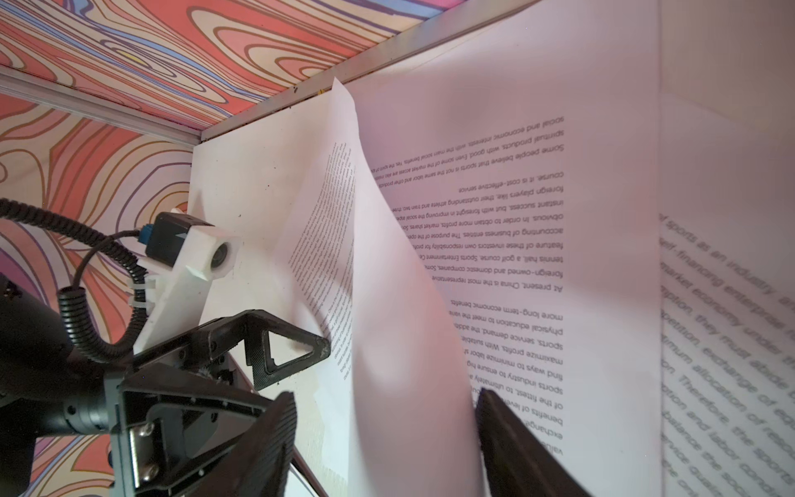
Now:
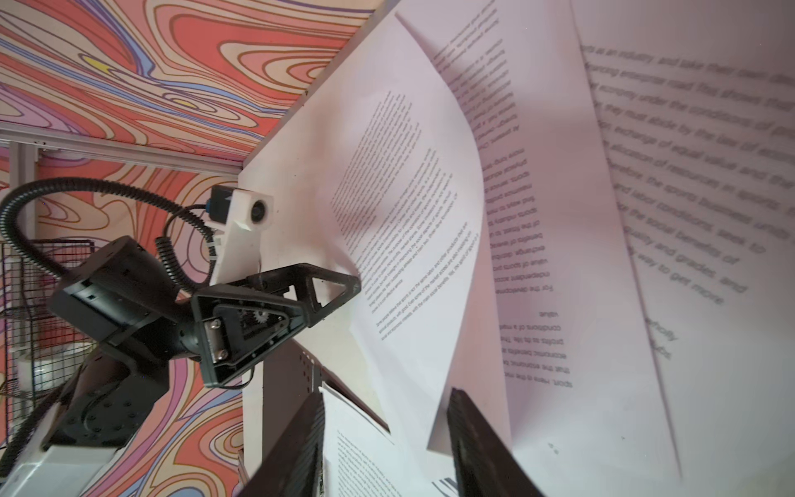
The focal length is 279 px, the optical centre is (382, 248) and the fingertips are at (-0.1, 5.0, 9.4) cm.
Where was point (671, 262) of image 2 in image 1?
out of view
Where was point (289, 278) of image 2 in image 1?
[240, 331]
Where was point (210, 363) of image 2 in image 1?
[128, 484]
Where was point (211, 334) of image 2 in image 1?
[138, 445]
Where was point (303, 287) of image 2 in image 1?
[256, 342]
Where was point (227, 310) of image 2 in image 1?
[169, 409]
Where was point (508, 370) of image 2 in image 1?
out of view
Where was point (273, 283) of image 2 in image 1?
[223, 341]
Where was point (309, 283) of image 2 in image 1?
[265, 338]
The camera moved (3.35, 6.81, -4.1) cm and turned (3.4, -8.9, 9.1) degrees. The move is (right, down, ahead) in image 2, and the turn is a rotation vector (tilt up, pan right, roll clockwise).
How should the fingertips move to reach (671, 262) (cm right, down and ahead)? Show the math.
In image 1: out of view, so can't triangulate
Depth by eye ≈ 11.1 cm
Right of the camera = (x - centre x) · depth / focal length = (671 - 382) · 11.1 / 279 = 11.5 cm
Down from the camera = (y - centre y) · depth / focal length = (262 - 248) · 11.1 / 279 = 0.6 cm
From the fingertips = (right, down, depth) - fingertips = (11.5, 0.6, 11.1) - (-0.1, 5.0, 9.4) = (11.6, -4.4, 1.7) cm
Between the fingers? no
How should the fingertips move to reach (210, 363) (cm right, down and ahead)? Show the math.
In image 1: (128, 484)
Lens distortion: small
Corrected for the turn = (128, 484) rotated by (-3.4, 8.9, -9.1) degrees = (224, 518)
Parallax in y = 518 - 363 = 155 px
Pixels from centre = 518 - 248 = 270 px
Depth = (focal length · move down - pixels from centre · move ahead) / parallax = (279 · 6.81 - 270 · (-4.1)) / 155 = (1899.99 - (-1107)) / 155 = 3006.99 / 155 = 19.4 cm
Right of the camera ≈ -12.0 cm
Down from the camera ≈ 7.5 cm
From the fingertips = (right, down, depth) - fingertips = (-12.0, 7.5, 19.4) - (-0.1, 5.0, 9.4) = (-11.9, 2.5, 10.0) cm
Between the fingers? no
